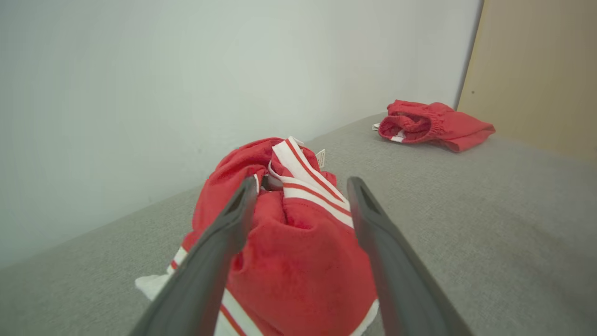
Q: I want to know how far the spot at pixel x=104, y=77 is from the camera.
A: 0.345 m
Q: How far away does the spot at pixel x=419, y=129 sit from the point where this was shot?
A: 0.382 m
Q: In this picture, how far from the camera is the spot at pixel x=541, y=45?
A: 0.706 m
Q: Let me know the depth of the spot at pixel x=78, y=57.
A: 0.317 m
Q: Report the depth difference of the spot at pixel x=419, y=208 with respect to the spot at pixel x=310, y=167.
A: 0.059 m
